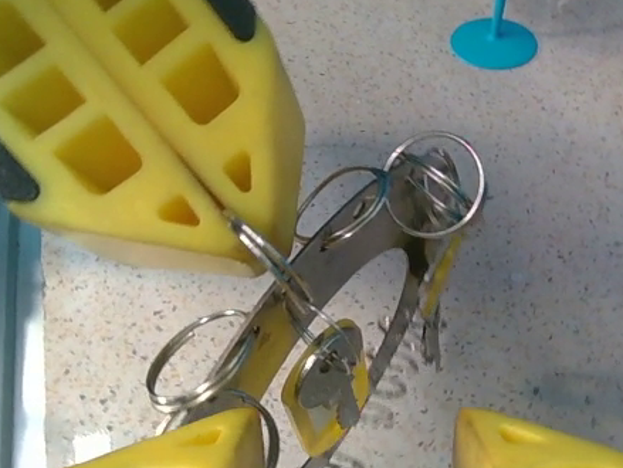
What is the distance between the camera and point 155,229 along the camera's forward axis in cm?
9.0

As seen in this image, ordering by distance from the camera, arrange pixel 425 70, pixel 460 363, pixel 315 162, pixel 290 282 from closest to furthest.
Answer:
pixel 290 282
pixel 460 363
pixel 315 162
pixel 425 70

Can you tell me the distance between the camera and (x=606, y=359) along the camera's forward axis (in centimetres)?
29.4

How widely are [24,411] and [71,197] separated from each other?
0.908 ft

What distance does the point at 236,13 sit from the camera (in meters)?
0.091

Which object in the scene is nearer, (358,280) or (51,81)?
(51,81)

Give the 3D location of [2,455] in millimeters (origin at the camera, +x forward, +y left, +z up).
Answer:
(303, 163, -117)

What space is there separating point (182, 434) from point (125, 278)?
0.297 metres

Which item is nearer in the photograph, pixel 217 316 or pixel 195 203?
pixel 195 203

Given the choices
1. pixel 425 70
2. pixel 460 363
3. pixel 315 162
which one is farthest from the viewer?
pixel 425 70

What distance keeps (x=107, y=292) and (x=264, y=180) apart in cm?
29.4

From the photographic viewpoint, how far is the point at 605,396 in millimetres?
282

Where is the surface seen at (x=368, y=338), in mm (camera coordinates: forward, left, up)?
(318, -33, -60)

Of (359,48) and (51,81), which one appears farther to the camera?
(359,48)

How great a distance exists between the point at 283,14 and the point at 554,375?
16.01 inches

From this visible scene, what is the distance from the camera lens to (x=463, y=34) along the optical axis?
48.2 centimetres

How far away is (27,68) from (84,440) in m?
0.261

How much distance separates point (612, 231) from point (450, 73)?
0.191 meters

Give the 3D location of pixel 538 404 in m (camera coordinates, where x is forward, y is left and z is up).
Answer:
(0.283, -0.119, -0.090)

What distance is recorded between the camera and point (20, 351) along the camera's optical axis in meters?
0.342

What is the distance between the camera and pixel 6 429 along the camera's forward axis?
1.024ft

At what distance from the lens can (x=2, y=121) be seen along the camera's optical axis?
0.292ft

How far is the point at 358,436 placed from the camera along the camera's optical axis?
0.285 m
